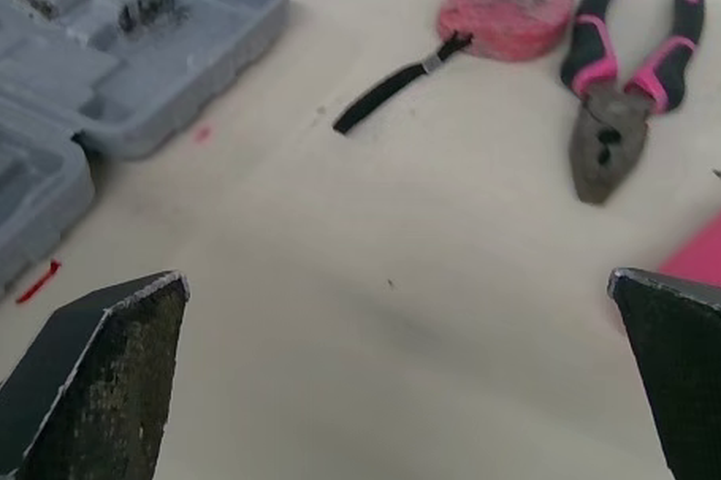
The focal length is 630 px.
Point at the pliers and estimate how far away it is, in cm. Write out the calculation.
Position in the image: (612, 125)
Endpoints: (561, 66), (684, 98)
Apparent size = √((684 − 561)² + (98 − 66)²) = 127 px
Real size ≈ 5.1 cm
Depth = focal length × real size / apparent size = 630 × 5.1 / 127 = 25.3 cm
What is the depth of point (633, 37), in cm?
29.0
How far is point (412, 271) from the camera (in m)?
0.218
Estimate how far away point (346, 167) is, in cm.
24.9
